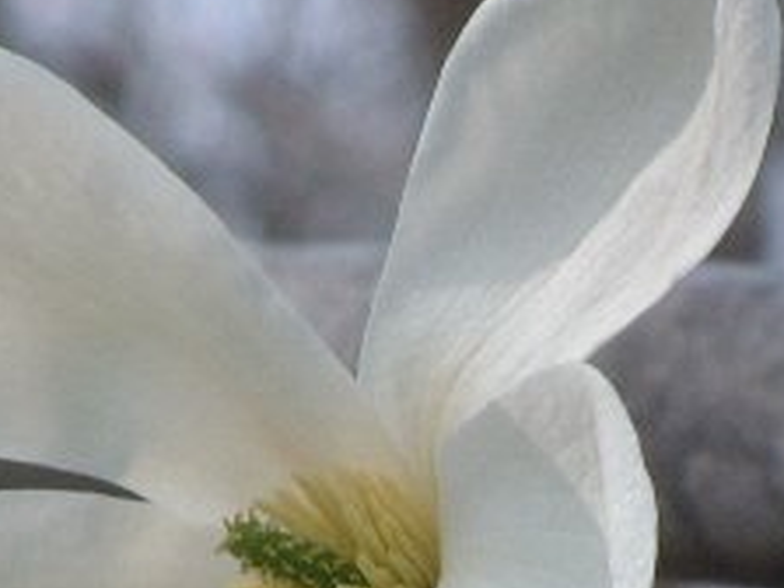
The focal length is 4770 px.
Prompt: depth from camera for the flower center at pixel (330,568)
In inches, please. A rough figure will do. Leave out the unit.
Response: 14

